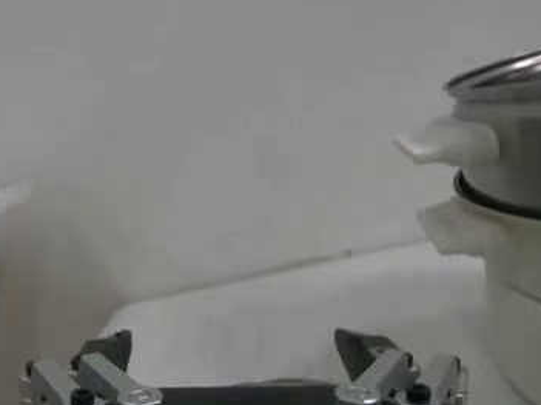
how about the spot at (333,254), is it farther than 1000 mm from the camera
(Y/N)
N.
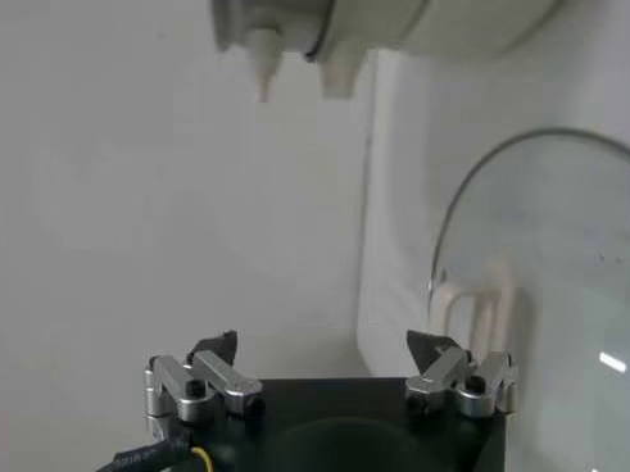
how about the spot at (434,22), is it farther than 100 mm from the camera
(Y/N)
Y.
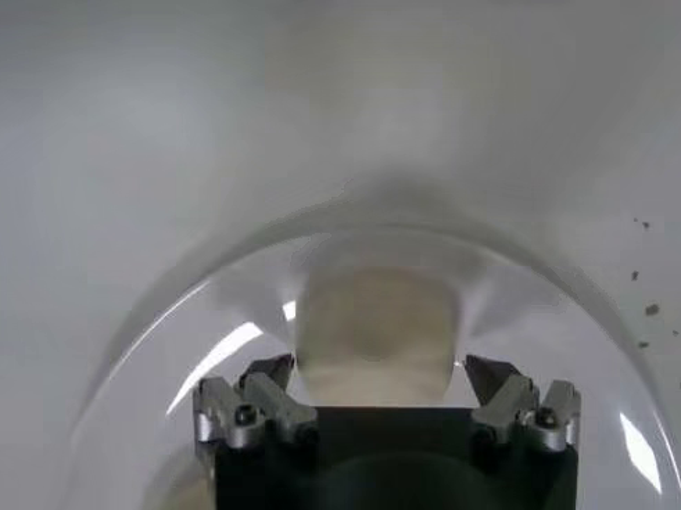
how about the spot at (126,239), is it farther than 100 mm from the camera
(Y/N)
Y.
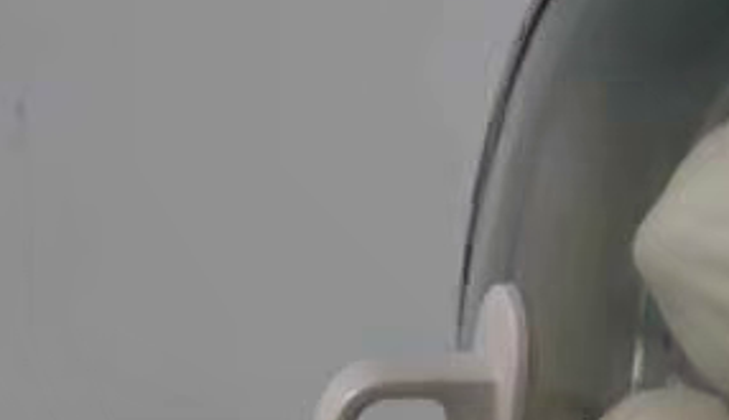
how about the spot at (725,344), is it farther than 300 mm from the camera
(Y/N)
N.
